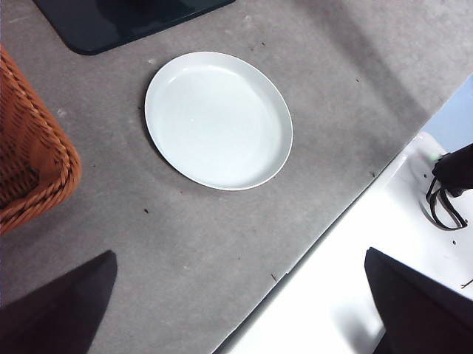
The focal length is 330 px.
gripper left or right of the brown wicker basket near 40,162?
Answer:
right
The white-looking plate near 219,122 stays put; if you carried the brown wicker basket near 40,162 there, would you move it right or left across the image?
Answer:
right
